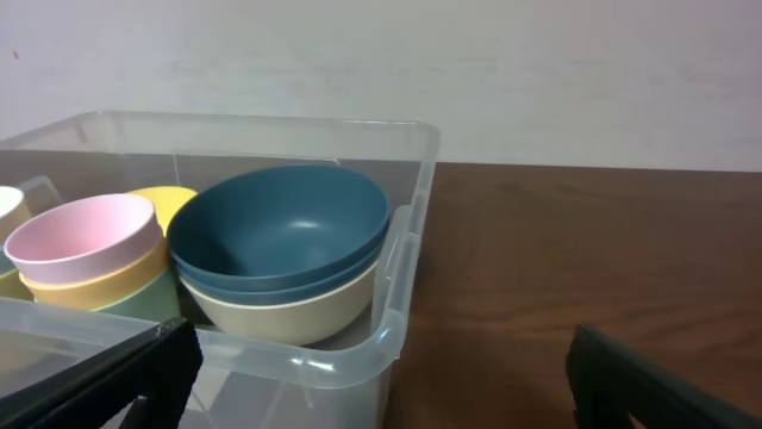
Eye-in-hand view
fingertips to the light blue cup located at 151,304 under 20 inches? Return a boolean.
true
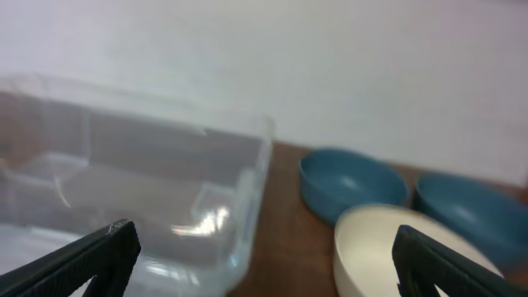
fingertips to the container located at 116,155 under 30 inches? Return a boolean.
true
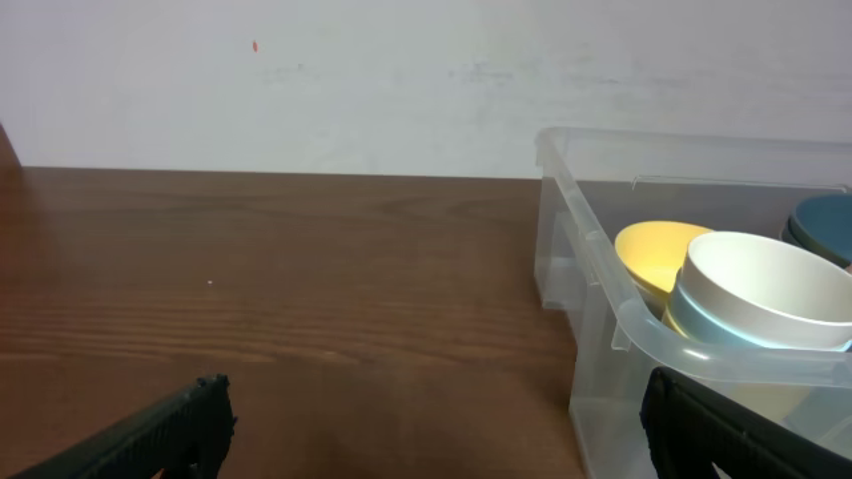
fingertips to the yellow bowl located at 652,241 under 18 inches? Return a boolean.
true
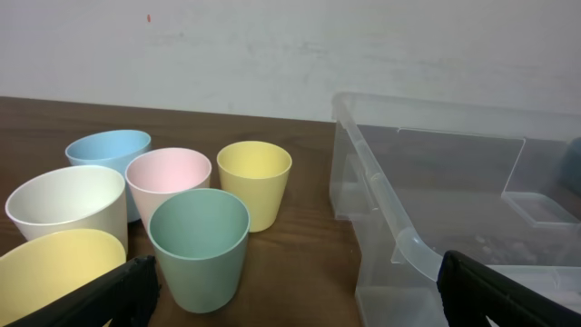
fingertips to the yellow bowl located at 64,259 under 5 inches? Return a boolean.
false
